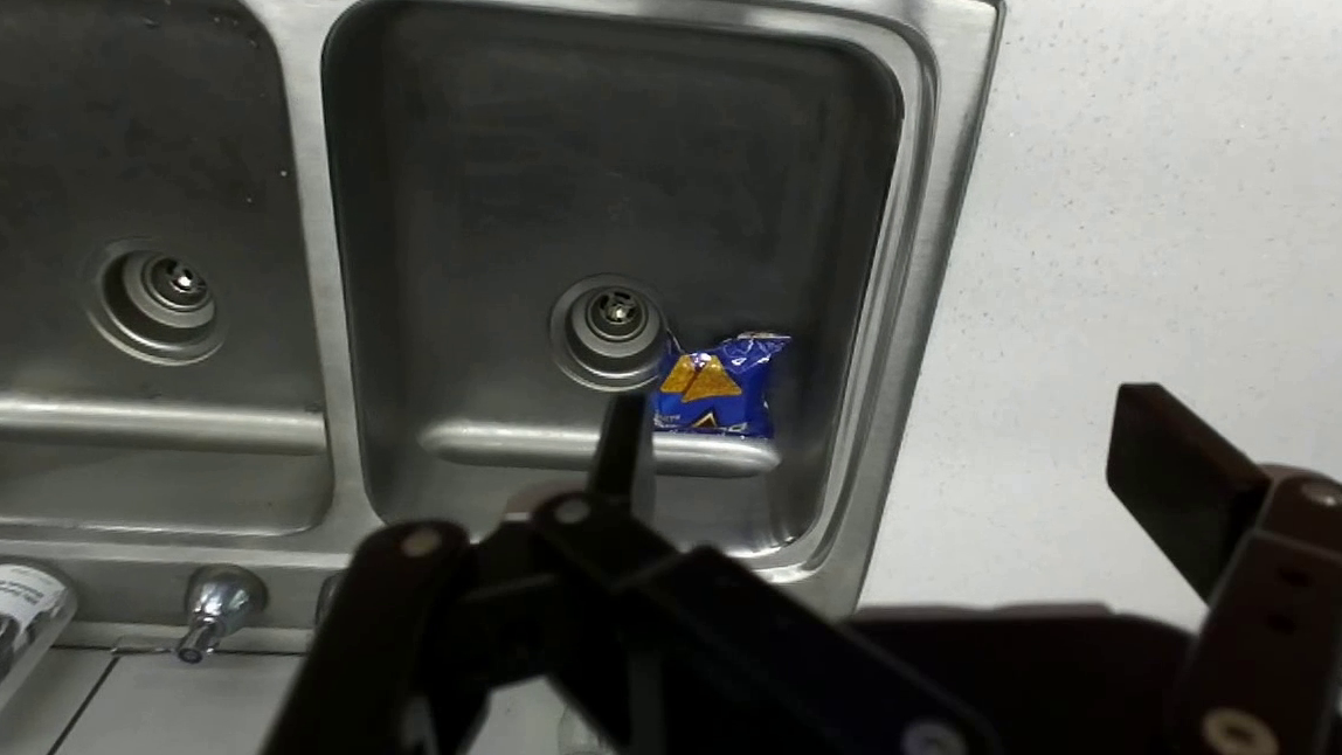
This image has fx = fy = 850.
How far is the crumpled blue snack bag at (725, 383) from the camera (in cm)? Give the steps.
True size ≈ 9.0 cm
Edge pixels: (661, 379), (768, 386)
Size in pixels = √((768 - 661)² + (386 - 379)²) = 107 px
Depth = focal length · true size / size in pixels = 850 · 9.0 / 107 = 71.5 cm
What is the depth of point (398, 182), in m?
0.65
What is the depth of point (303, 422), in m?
0.74
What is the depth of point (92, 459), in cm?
71.5
